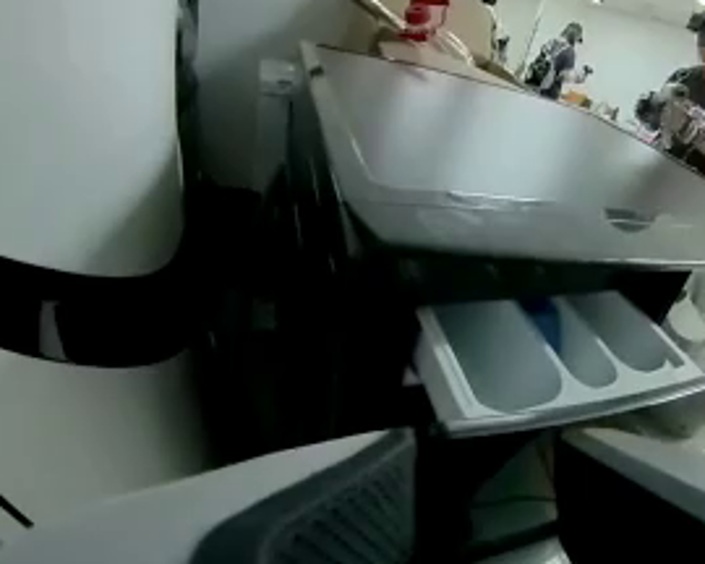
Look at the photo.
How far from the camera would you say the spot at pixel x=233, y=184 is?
167.7 cm.
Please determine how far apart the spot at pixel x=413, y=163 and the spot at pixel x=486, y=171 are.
5.2 cm.
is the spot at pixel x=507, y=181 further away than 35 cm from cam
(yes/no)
No.
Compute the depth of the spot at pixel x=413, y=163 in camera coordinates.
22.4 cm.
